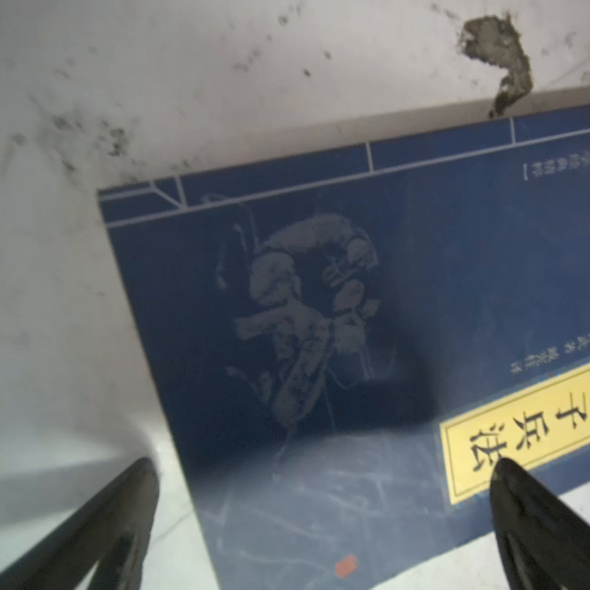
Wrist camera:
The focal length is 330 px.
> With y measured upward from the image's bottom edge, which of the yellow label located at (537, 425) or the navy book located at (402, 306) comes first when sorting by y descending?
The navy book
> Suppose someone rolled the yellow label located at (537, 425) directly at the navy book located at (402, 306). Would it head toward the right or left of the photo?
Left
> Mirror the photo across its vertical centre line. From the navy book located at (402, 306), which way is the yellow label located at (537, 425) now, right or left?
Left
